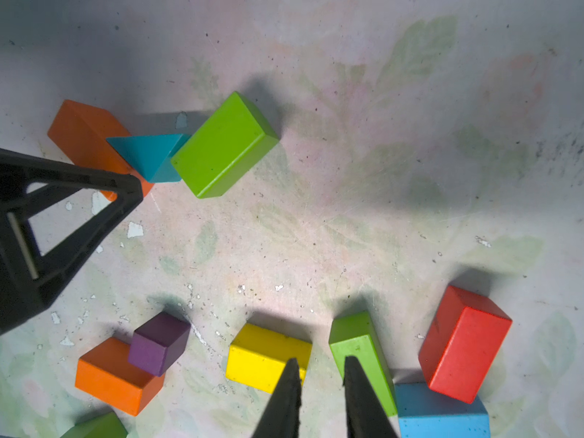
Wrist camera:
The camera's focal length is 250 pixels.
- For the yellow block at (261, 350), what's the left/right correction for the gripper? No need to be exact.
- Left: 40 mm
- In the wrist-mounted camera's picture, how far above or below the tool's aim does the green block at (237, 137) appear? No need to be exact.
- Up: 65 mm
- Work out how the tool tip must move in its own frame to touch the light-blue block at (431, 414). No need to be exact.
- Right: 79 mm, then down: 96 mm, then forward: 34 mm
- For the next grasp on the red block at (470, 326), shift left or shift right?
- Right
- Determine if the end effector, advanced 20 mm along its pointing direction, would still be short of the red block at (470, 326). True or false?
- True
- Estimate the left/right move needed to align the gripper with the green block at (237, 137). No need to be exact.
- Left: 48 mm
- How far in front of the end effector tip, along its axis, is the green block at (237, 137)? No need to be exact.
- Approximately 91 mm
